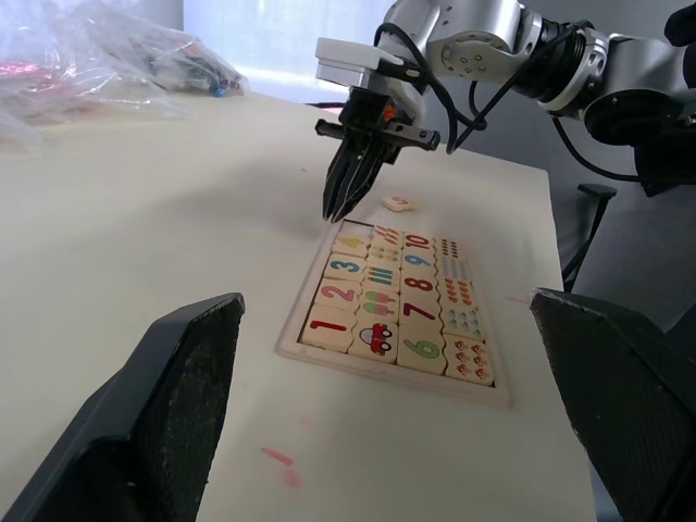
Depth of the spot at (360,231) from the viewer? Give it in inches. 15.0 inches.
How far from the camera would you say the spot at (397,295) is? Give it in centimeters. 29.8 centimeters.
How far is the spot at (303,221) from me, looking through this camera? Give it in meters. 0.373 meters.
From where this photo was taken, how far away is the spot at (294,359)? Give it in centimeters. 22.1 centimeters.
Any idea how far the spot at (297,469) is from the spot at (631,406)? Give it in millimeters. 133 millimeters.
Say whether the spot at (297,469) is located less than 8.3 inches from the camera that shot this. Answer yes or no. Yes.
